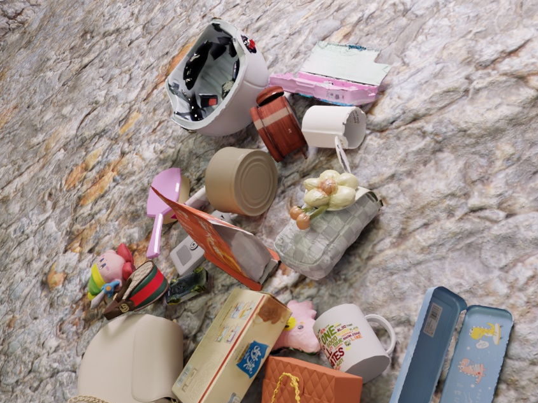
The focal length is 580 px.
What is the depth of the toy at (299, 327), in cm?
91.3
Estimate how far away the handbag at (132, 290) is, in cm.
114.5
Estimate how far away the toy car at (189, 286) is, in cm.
112.1
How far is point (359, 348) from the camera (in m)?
0.79
